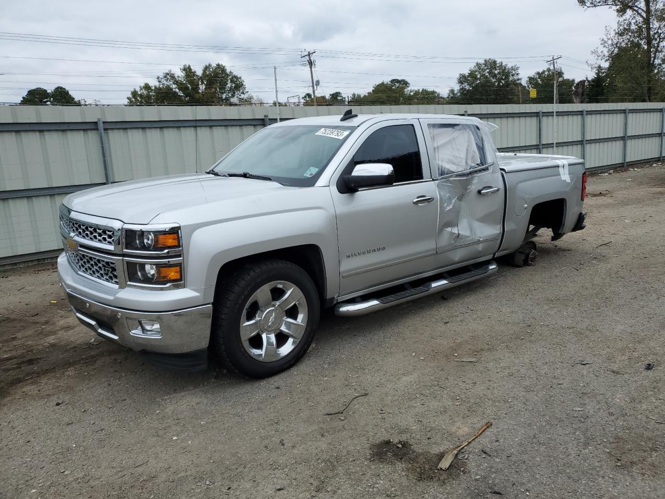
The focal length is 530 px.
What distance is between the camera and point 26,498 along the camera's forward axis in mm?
2734

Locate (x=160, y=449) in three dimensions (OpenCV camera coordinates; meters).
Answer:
(-1.02, 1.19, 3.12)

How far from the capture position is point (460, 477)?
2.73 m

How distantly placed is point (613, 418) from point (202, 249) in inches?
108

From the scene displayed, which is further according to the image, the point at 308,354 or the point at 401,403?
the point at 308,354

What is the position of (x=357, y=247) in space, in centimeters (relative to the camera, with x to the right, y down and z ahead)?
(20, -1, 427)

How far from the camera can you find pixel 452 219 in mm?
5059

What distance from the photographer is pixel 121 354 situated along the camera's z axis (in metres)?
4.49

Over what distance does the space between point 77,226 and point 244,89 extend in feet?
207

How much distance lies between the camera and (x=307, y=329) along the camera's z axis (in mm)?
4043

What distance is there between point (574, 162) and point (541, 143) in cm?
1160

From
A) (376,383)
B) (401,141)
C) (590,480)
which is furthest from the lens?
(401,141)

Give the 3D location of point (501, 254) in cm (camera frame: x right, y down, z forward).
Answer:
(191, 6, 596)

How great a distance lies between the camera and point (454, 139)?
527 cm

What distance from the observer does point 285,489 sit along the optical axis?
8.85 feet

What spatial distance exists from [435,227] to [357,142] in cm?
112

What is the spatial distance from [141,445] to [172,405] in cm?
48

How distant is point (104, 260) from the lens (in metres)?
3.50

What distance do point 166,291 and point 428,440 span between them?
6.02ft

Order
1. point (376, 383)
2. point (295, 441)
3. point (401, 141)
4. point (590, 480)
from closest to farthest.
point (590, 480) → point (295, 441) → point (376, 383) → point (401, 141)

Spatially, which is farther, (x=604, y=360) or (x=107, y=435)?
(x=604, y=360)

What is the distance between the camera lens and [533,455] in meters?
2.88

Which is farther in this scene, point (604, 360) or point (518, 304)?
point (518, 304)
